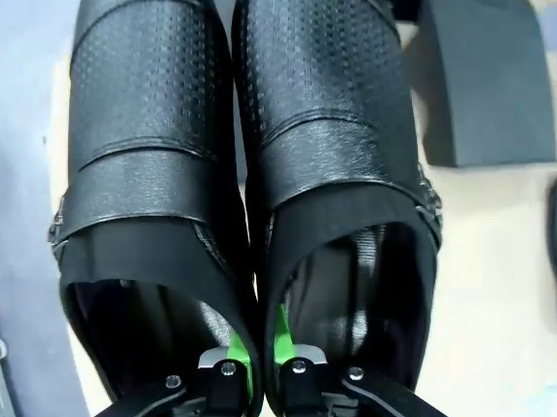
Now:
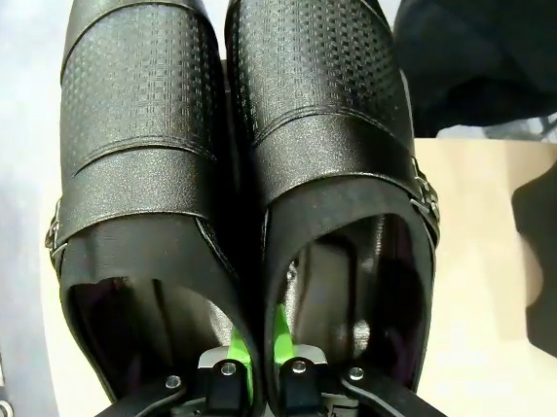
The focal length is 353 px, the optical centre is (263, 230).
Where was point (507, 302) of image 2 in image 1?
hidden
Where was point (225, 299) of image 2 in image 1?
on the gripper
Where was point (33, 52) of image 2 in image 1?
[24, 16]
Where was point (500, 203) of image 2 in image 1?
hidden
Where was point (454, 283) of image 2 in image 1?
hidden
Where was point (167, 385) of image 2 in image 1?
on the gripper
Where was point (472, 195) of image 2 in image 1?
hidden
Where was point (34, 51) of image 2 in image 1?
[25, 15]
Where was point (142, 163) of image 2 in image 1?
moved
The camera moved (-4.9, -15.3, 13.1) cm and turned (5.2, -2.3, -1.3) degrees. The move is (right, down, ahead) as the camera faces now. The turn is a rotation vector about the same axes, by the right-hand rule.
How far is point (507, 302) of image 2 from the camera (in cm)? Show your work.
Same point in image 1: hidden, so can't triangulate
Depth ≈ 29.2 cm
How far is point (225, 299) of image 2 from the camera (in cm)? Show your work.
Same point in image 1: it moves with the camera, so can't triangulate
Depth ≈ 11.4 cm
